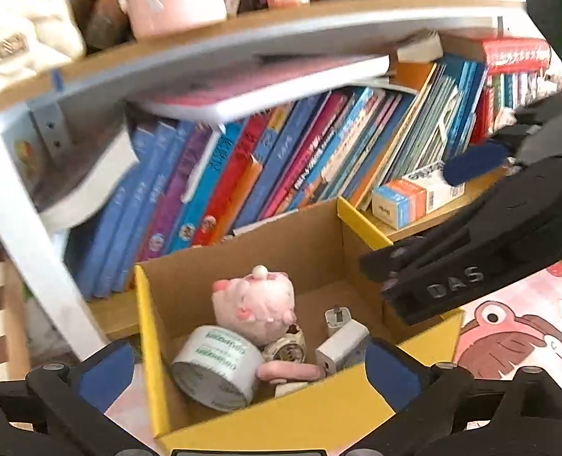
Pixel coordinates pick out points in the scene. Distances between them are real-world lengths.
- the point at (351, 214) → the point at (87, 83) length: 334 mm
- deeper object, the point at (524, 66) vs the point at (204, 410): The point at (524, 66)
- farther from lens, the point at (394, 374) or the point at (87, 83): The point at (87, 83)
